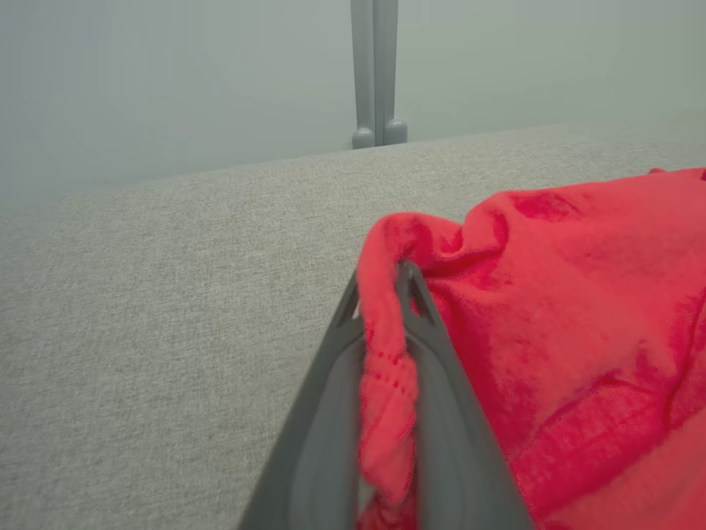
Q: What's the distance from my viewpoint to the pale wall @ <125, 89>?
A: 495 mm from the camera.
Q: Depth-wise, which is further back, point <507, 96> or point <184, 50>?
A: Point <507, 96> lies farther out.
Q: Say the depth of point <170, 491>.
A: The camera is 131 mm from point <170, 491>.
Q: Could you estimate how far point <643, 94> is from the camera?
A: It's roughly 682 mm from the lens.
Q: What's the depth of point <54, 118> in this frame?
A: Its depth is about 500 mm.
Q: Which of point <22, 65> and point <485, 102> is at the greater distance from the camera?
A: Probably point <485, 102>.
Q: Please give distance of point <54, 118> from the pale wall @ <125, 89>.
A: That's roughly 109 mm.
